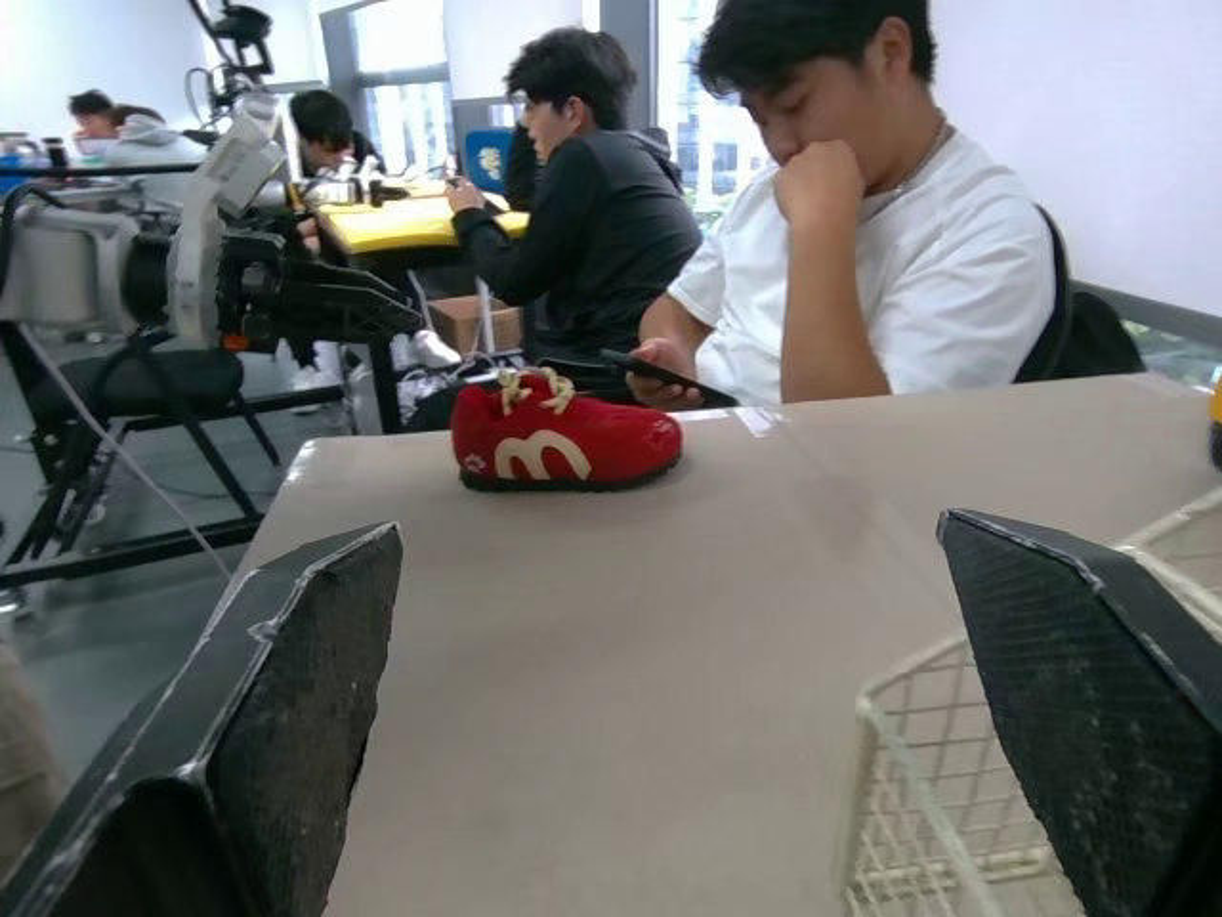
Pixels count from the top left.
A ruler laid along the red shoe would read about sixteen centimetres.
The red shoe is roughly eight centimetres across.
